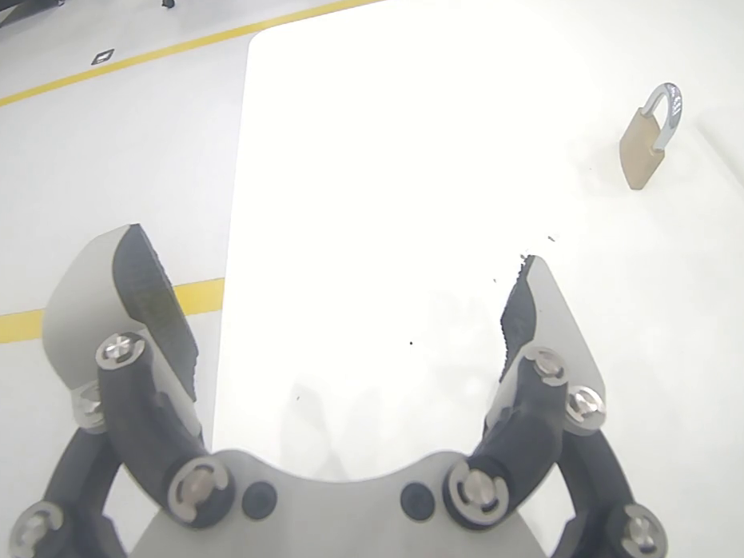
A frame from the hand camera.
Seen from the camera, the small brass padlock lies at a depth of 9.5 inches.
The real-world length of the small brass padlock comes to approximately 2.5 inches.
